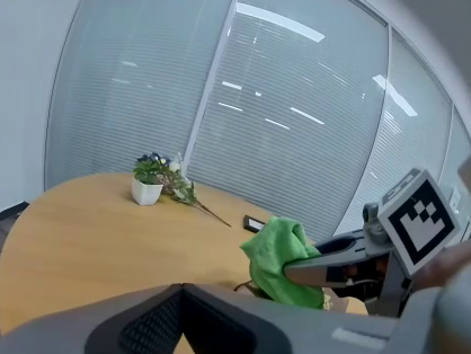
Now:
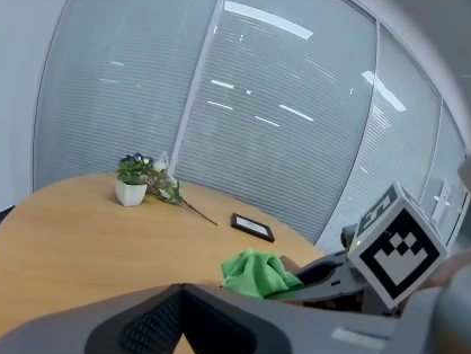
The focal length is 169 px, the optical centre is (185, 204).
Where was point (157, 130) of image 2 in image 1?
[169, 131]
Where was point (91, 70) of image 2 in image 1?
[105, 70]
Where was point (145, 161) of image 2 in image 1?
[162, 161]
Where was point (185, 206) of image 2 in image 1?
[199, 207]
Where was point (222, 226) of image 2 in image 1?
[235, 227]
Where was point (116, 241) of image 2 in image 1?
[133, 240]
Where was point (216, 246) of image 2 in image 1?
[230, 247]
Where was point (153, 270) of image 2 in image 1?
[170, 269]
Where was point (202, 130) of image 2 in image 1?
[214, 131]
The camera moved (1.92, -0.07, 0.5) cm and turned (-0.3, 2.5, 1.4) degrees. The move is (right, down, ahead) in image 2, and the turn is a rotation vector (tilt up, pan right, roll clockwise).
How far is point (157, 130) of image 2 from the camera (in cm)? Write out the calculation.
Match in image 1: (169, 131)
Lens distortion: small
Corrected for the turn = (169, 131) rotated by (0.3, -2.5, -1.4) degrees = (160, 130)
Shift in x = 160 - 157 = 3 px, too small to triangulate
Depth ≈ 87.8 cm
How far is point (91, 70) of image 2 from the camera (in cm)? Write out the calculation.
Match in image 1: (105, 70)
Lens distortion: too large to triangulate
Depth ≈ 78.2 cm
